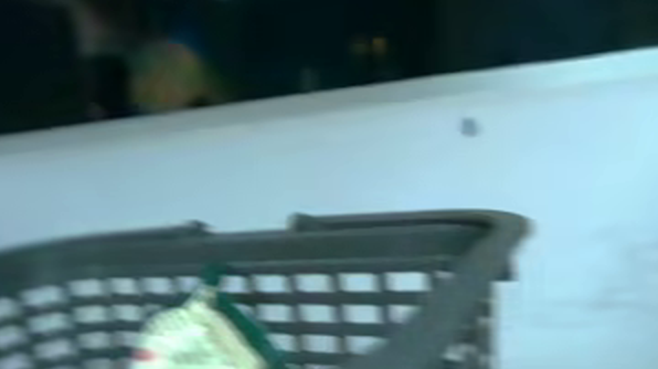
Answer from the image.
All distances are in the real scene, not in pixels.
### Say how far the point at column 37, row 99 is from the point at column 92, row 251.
31.6 cm.

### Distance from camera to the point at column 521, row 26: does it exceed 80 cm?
Nope.

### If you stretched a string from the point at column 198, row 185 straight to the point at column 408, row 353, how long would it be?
55.0 cm.

